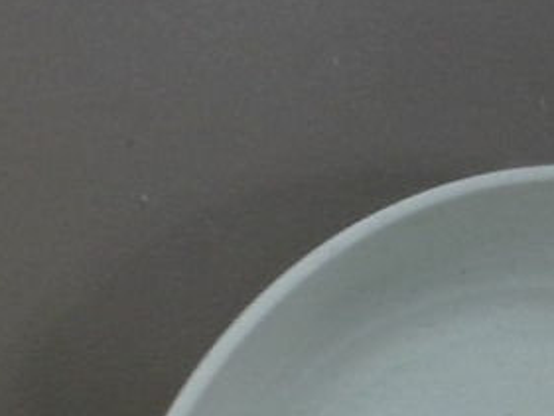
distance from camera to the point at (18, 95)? Approx. 0.171 m.
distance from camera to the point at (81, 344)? Approx. 0.163 m.
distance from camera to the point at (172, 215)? Approx. 0.175 m.
